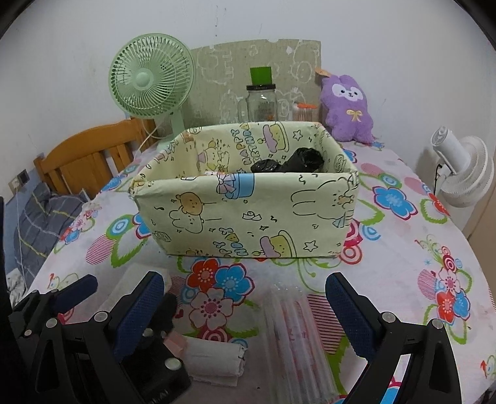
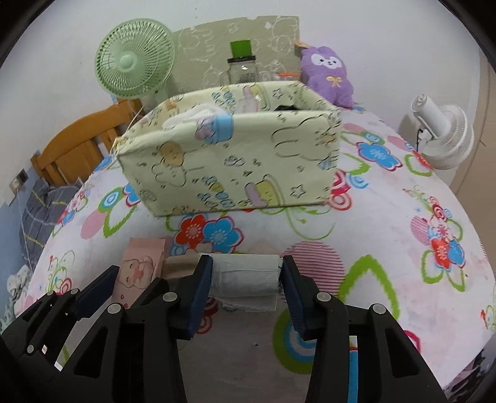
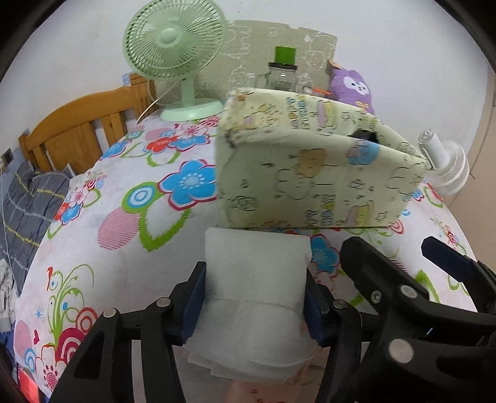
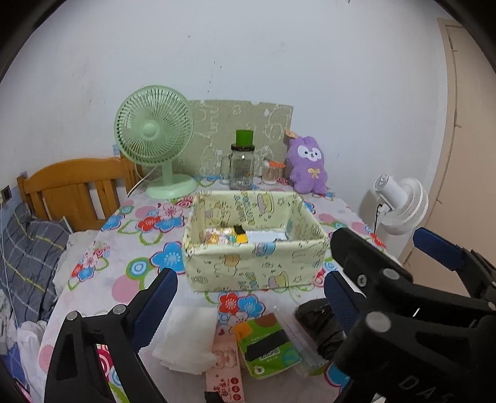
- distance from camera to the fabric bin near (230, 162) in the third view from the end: 0.148m
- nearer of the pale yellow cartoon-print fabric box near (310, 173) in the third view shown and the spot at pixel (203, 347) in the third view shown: the spot at pixel (203, 347) in the third view shown
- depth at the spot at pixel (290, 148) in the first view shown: 0.271m
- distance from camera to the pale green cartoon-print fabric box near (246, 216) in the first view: 0.164m
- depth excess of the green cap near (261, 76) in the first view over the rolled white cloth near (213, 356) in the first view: 0.300m
